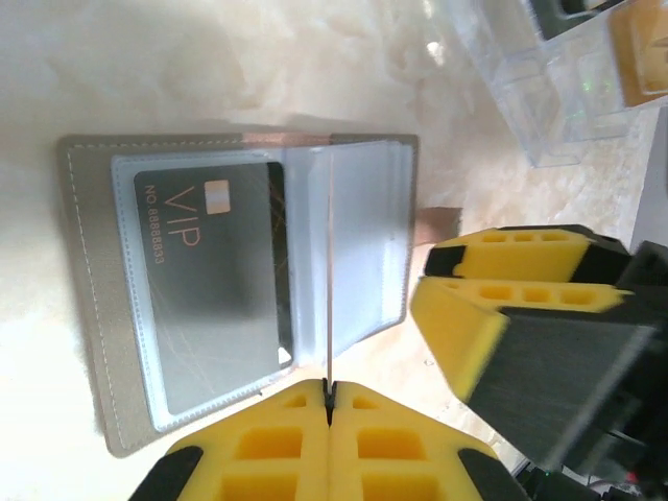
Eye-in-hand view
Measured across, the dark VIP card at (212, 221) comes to 0.053 meters.
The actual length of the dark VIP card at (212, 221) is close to 0.085 meters.
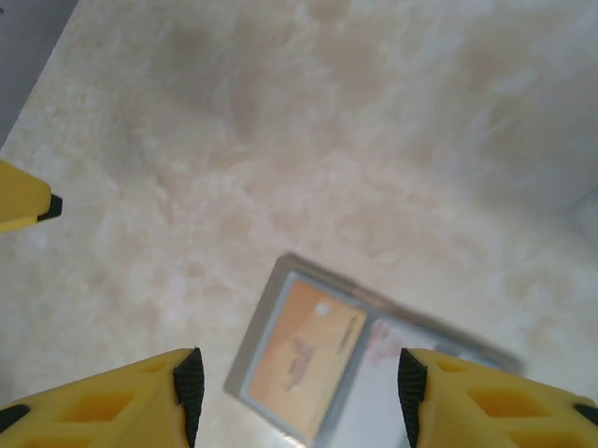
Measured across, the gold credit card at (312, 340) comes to 0.055 meters.
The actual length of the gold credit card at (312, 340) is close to 0.087 meters.
